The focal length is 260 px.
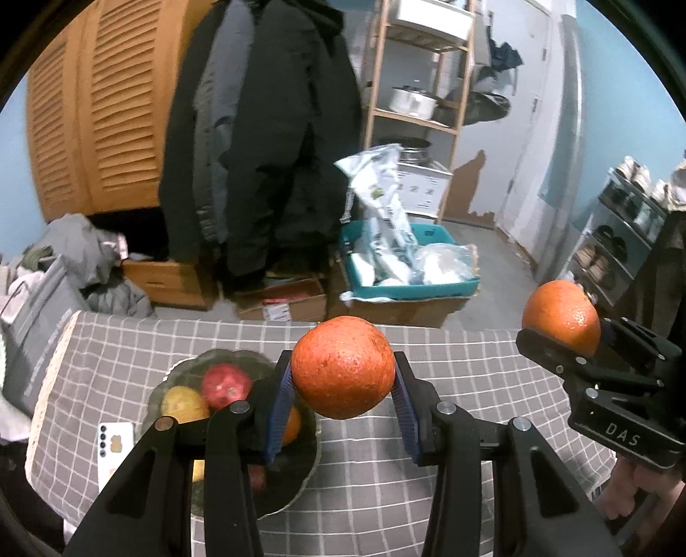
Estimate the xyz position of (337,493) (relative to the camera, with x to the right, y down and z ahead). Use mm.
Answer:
(-5, 245, 246)

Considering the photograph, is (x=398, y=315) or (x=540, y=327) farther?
(x=398, y=315)

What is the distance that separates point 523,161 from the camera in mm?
1394

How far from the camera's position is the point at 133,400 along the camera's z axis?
11.65 inches

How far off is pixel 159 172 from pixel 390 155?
2.009 ft

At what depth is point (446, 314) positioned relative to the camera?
71.1cm

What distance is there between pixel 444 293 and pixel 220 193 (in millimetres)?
584

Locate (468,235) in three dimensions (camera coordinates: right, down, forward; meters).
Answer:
(0.886, -0.374, 1.657)

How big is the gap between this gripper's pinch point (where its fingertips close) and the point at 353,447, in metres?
0.23

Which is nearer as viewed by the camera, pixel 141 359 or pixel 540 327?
pixel 540 327

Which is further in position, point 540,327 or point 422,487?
point 422,487

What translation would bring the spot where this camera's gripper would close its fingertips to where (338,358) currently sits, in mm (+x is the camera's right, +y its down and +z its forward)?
(-1, -9, -37)

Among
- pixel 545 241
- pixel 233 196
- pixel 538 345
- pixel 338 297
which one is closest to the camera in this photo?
pixel 538 345

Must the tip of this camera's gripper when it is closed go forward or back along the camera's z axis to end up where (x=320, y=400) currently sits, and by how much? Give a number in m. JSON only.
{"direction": "back", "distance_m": 0.038}

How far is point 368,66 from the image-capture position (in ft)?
2.38

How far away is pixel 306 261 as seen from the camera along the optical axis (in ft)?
3.20

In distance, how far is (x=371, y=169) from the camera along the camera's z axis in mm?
531

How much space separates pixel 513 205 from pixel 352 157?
67.60 inches

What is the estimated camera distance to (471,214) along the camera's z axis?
1750 millimetres

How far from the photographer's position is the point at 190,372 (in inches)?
12.39

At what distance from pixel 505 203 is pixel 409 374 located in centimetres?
211.4

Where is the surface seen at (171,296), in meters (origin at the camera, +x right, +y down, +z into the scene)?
(-0.615, 0.028, 0.810)

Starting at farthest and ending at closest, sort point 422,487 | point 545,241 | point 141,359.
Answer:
point 545,241 > point 141,359 > point 422,487

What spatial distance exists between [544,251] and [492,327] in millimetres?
774

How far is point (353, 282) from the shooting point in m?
0.60

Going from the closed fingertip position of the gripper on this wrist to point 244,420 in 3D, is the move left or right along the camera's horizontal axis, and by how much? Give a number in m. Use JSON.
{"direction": "left", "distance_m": 0.030}

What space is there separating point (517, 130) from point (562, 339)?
195.3 centimetres
